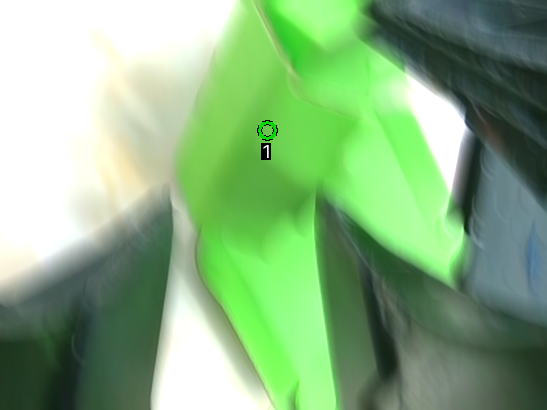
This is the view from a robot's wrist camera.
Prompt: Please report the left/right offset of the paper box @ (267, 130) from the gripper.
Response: 0.6 centimeters right.

